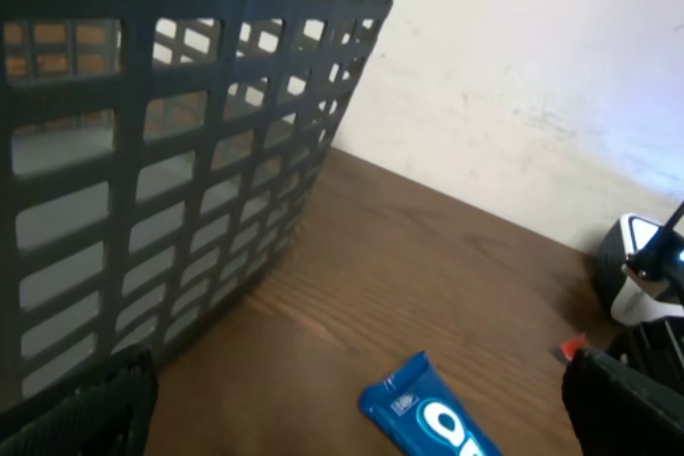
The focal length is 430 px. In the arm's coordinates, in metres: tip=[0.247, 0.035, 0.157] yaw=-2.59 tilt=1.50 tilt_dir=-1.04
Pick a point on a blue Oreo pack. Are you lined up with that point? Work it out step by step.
Blue Oreo pack: pixel (412, 404)
Going straight down, the gripper lands: below the image
Gap right in the image ≈ 0.085 m
Gap up in the image ≈ 0.110 m
Image right, in the arm's axes = (cos(yaw), sin(yaw)) = (cos(-2.59), sin(-2.59)) = (-0.852, -0.524)
Image up, in the arm's axes = (-sin(yaw), cos(yaw)) = (0.524, -0.852)
Move = gap right × image right + gap up × image up = 0.085 × (-0.852, -0.524) + 0.110 × (0.524, -0.852) = (-0.015, -0.138) m
New position = tip + move = (0.247, 0.035) + (-0.015, -0.138) = (0.232, -0.103) m
Length of the move = √((-0.015)² + (-0.138)²) = 0.139 m
Lined up (within 0.02 m)? 0.139 ≥ 0.02, so no
